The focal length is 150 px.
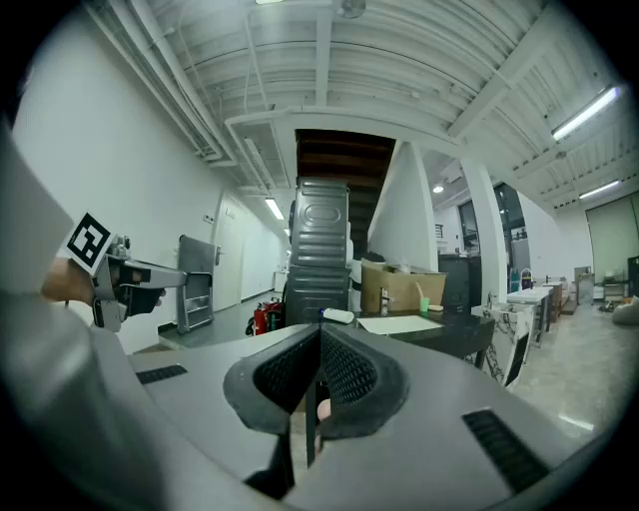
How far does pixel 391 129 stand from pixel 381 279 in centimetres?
160.9

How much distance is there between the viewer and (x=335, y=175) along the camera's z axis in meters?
2.073

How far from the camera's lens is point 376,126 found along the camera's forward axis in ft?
4.264

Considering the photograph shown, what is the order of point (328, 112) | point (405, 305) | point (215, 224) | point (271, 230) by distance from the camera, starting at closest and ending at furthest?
point (405, 305) < point (328, 112) < point (215, 224) < point (271, 230)

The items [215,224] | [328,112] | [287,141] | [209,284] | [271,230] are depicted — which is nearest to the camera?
[328,112]

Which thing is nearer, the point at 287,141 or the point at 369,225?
the point at 287,141

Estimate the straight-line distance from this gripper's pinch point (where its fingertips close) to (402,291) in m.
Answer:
1.083

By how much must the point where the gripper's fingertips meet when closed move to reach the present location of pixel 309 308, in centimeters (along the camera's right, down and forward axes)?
(-9.7, 41.9, 110.0)

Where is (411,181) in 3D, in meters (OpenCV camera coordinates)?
(1.041, -0.821, 1.500)

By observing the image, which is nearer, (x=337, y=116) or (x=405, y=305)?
(x=405, y=305)

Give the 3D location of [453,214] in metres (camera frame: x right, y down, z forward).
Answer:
(5.254, -1.516, 4.787)

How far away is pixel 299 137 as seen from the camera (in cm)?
161.6

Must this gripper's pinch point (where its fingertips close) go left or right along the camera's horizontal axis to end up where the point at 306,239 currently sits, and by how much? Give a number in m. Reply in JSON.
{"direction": "left", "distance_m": 0.126}

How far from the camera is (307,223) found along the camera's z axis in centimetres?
130.0

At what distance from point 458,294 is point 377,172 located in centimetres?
188.9

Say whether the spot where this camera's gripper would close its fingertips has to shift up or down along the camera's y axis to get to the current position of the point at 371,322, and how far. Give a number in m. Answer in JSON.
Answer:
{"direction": "down", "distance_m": 0.333}

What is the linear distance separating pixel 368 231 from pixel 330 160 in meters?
1.531

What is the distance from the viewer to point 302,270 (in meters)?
1.247

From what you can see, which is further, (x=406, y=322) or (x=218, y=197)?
(x=218, y=197)

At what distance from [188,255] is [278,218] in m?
2.725

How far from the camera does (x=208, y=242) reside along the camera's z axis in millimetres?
2043

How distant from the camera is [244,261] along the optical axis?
3249 mm

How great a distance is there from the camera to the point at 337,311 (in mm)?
773

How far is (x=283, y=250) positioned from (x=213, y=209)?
2.337 metres

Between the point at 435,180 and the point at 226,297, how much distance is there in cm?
539.3

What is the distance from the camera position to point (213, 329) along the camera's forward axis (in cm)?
154.7

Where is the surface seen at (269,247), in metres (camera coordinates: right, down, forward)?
(-1.506, -0.148, 4.202)
